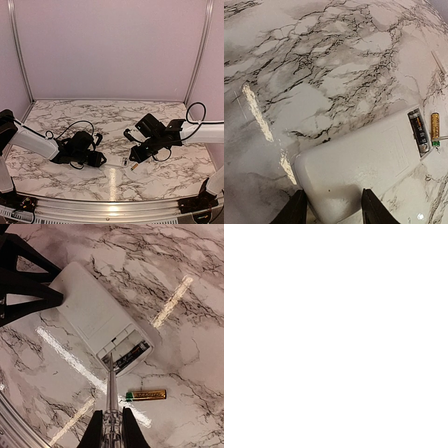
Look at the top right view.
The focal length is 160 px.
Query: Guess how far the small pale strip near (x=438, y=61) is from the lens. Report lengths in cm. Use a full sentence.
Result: From where the picture was taken, the small pale strip near (x=438, y=61) is about 23.6 centimetres away.
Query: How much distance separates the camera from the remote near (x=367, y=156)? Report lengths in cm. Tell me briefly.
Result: The remote near (x=367, y=156) is at a depth of 10.3 centimetres.
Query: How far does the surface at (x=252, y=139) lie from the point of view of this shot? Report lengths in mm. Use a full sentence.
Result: From the lens, the surface at (x=252, y=139) is about 93 millimetres away.
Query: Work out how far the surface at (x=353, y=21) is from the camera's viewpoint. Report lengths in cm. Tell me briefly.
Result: The surface at (x=353, y=21) is at a depth of 16.5 centimetres.
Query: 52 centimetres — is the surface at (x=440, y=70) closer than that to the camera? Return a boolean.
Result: true
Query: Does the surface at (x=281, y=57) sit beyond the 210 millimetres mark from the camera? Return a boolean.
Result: false
